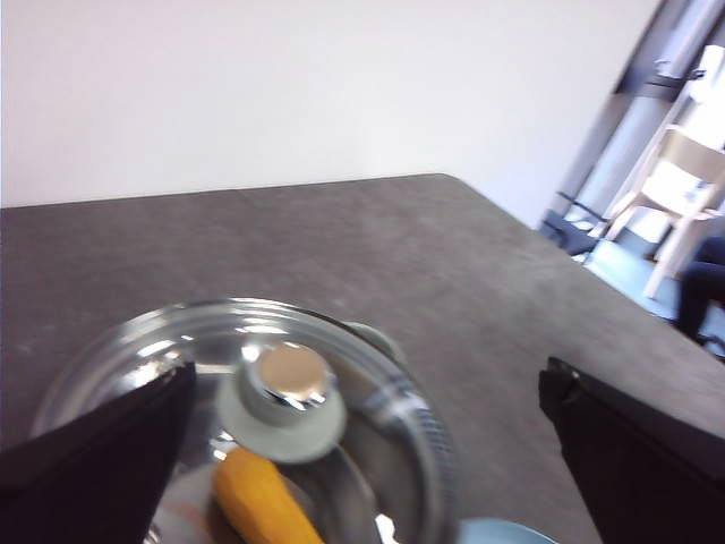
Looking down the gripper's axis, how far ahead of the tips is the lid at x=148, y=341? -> about 19.0 cm
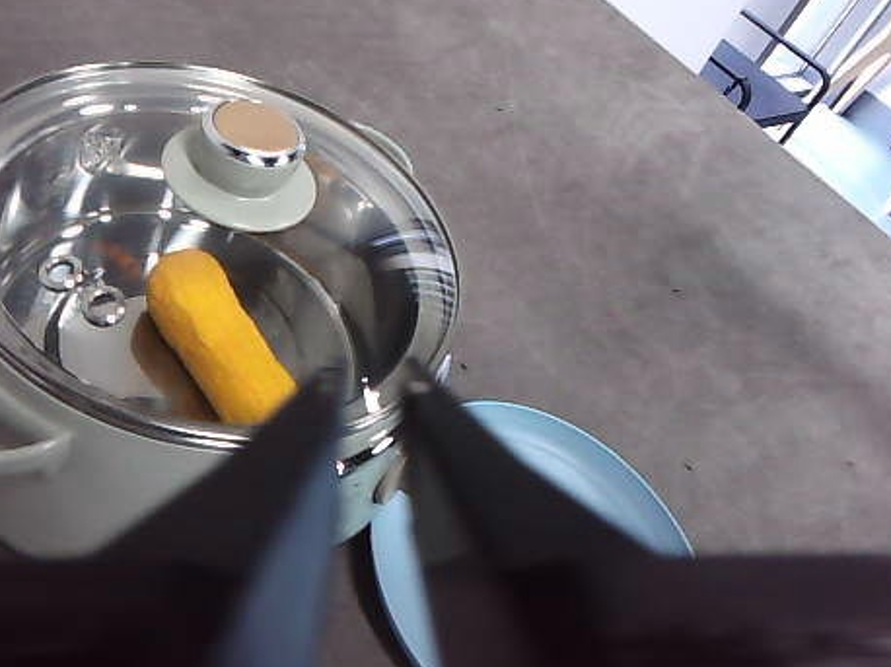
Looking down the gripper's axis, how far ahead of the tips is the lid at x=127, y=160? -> about 32.3 cm
